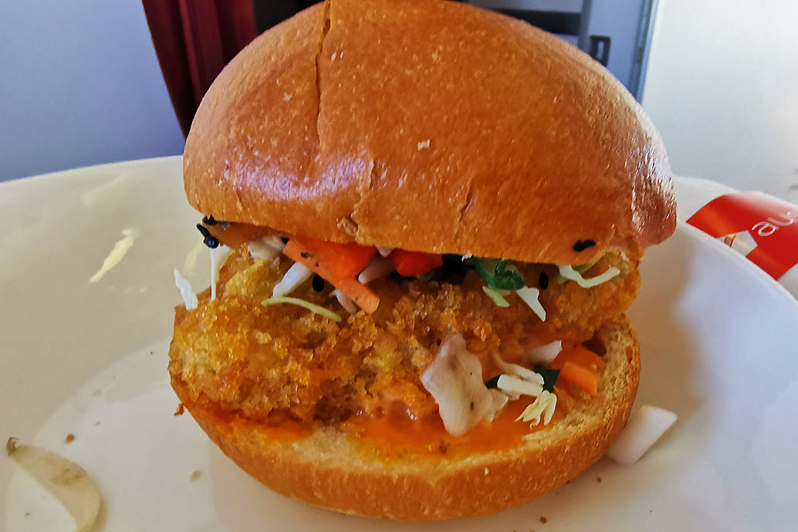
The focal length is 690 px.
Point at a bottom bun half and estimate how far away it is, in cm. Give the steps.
Pixel: (432, 476)
Opposite edges: (243, 469), (624, 424)
Span in pixels = sqrt((624 - 243)^2 + (469 - 424)^2) = 384 px
True span: about 7.1 cm
Distance = focal length * true span / span in pixels = 690 * 7.1 / 384 = 12.8 cm
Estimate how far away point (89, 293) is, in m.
0.182
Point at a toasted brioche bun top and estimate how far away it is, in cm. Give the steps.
Pixel: (428, 137)
Opposite edges: (198, 107), (669, 171)
Span in pixels = sqrt((669 - 198)^2 + (171 - 107)^2) = 475 px
True span: about 8.1 cm
Distance = focal length * true span / span in pixels = 690 * 8.1 / 475 = 11.8 cm
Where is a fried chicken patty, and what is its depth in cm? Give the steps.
Pixel: (365, 341)
Opposite edges: (169, 367), (632, 300)
Span in pixels = sqrt((632 - 169)^2 + (367 - 300)^2) = 468 px
True span: about 9.1 cm
Distance = focal length * true span / span in pixels = 690 * 9.1 / 468 = 13.4 cm
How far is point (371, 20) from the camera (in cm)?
12.4
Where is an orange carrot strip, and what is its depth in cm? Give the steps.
Pixel: (338, 282)
Opposite edges: (288, 245), (377, 306)
Span in pixels = sqrt((377 - 288)^2 + (306 - 245)^2) = 108 px
True span: about 2.1 cm
Distance = focal length * true span / span in pixels = 690 * 2.1 / 108 = 13.4 cm
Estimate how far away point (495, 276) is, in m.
0.137
